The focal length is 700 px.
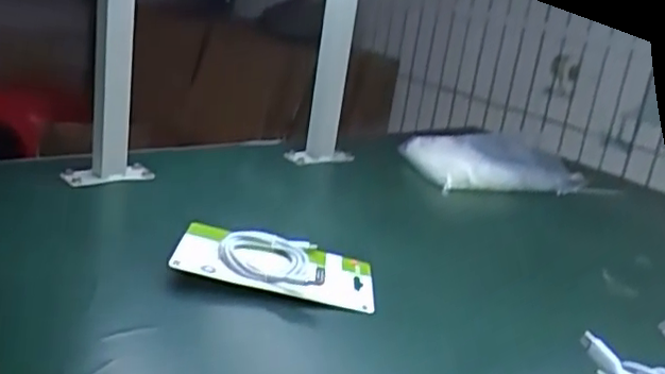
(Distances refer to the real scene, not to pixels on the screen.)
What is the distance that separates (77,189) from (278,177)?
238 mm

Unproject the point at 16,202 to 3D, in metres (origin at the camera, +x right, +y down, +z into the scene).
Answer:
(-0.348, 0.017, 0.769)

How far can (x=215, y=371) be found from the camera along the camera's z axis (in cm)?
61.1

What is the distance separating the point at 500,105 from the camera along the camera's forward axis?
1.673 metres

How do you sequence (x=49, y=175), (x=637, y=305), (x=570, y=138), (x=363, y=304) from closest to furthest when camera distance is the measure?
1. (x=363, y=304)
2. (x=637, y=305)
3. (x=49, y=175)
4. (x=570, y=138)

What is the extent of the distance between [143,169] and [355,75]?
1105mm

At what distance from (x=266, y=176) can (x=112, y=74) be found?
24.3cm

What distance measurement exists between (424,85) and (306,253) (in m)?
1.207

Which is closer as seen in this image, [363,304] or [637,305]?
[363,304]

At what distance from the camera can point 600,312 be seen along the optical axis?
0.670 meters

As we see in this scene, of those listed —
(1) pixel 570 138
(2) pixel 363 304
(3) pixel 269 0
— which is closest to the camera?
(2) pixel 363 304

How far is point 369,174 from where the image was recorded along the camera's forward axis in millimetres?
865

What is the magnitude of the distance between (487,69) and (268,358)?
1235 millimetres

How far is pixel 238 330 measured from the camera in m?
0.587

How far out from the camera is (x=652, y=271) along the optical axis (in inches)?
28.85

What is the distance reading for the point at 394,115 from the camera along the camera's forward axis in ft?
5.985

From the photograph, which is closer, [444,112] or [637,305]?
[637,305]

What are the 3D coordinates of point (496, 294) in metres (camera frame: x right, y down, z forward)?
(0.159, 0.104, 0.675)

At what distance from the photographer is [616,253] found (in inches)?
29.90

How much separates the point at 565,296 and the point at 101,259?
50.4 cm

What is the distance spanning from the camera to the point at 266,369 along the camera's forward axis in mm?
605

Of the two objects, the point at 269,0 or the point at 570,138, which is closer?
the point at 570,138

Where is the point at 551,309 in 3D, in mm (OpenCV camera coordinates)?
(208, 116, 663)
